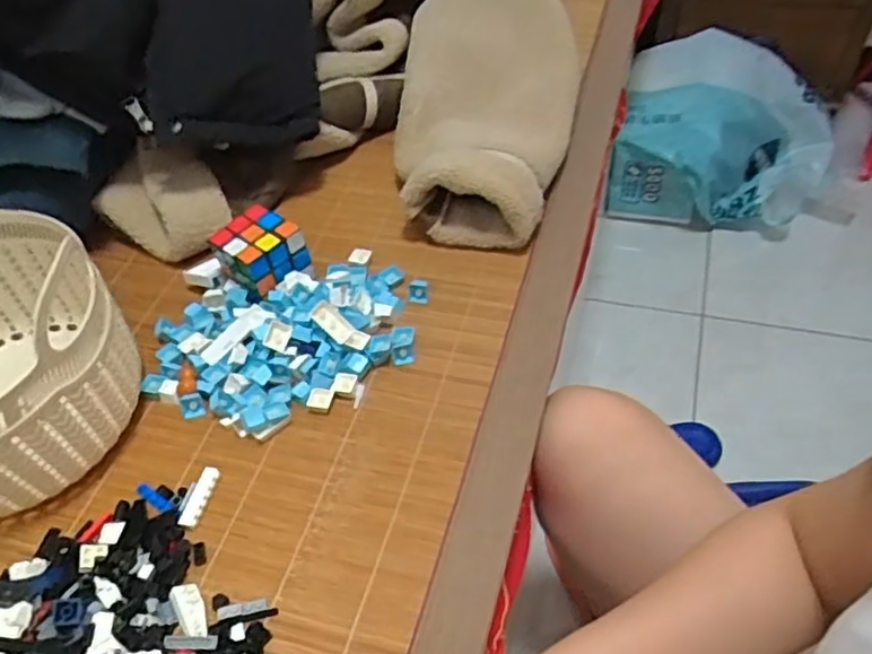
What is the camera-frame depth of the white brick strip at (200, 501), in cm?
50.8
